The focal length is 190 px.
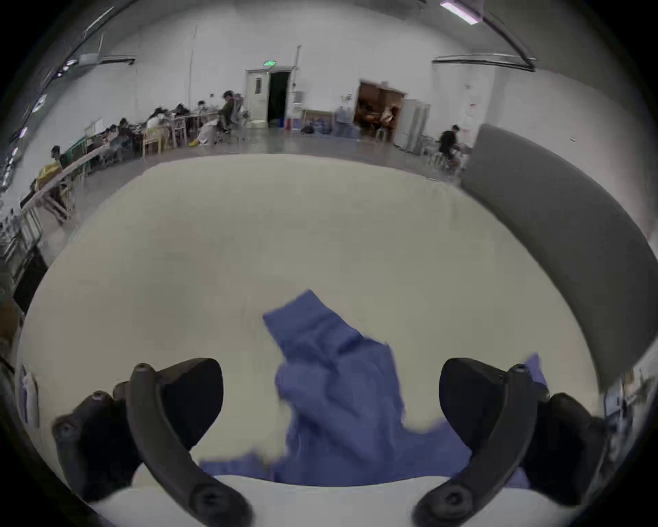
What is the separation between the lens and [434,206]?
532 millimetres

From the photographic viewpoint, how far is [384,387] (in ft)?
0.61

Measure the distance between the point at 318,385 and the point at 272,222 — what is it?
0.985 ft

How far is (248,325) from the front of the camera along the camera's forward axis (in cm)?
22.4

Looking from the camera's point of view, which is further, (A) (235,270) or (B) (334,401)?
(A) (235,270)

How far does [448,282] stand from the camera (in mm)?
315

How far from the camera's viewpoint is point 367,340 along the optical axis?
23.0cm

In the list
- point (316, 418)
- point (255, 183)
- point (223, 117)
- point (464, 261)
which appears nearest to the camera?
point (316, 418)

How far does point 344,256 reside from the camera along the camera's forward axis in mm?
328

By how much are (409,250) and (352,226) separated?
0.408 feet

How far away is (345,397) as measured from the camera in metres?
0.18

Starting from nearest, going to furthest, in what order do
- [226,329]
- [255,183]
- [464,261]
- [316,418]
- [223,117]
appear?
1. [316,418]
2. [226,329]
3. [464,261]
4. [255,183]
5. [223,117]

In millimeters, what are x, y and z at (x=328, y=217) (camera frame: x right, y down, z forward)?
(-2, -99, 404)

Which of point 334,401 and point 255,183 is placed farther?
point 255,183

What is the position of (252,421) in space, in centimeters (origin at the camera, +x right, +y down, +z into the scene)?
(-8.0, 16.2, 14.9)

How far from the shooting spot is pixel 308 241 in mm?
343

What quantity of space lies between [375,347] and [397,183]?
566mm

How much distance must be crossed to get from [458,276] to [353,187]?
36.2cm

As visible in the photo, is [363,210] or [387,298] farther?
[363,210]

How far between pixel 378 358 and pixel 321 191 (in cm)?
41.4

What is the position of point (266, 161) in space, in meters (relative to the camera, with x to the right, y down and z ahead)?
(-0.227, -0.373, 0.624)

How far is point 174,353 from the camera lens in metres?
0.18

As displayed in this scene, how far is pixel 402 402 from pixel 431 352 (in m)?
0.08
